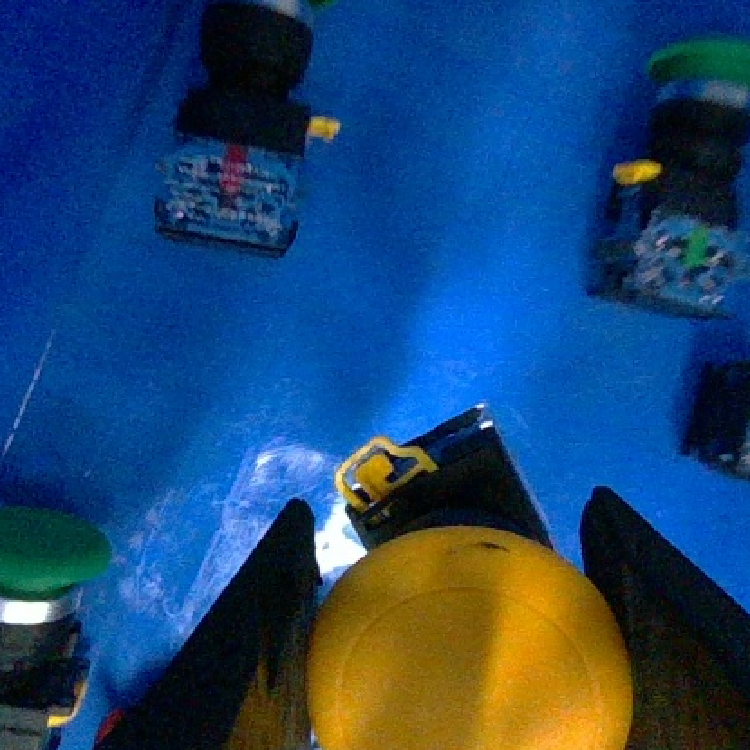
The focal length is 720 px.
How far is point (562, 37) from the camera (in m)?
0.224
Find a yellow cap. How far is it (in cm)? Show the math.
Pixel: (467, 658)
Edge pixels: (309, 653), (626, 653)
Size in the image = 626 - 309 = 317 px
Actual size: about 3.5 cm
Depth = focal length * actual size / size in the image = 720 * 3.5 / 317 = 7.9 cm
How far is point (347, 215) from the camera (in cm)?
20.8
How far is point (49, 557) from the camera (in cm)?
16.5
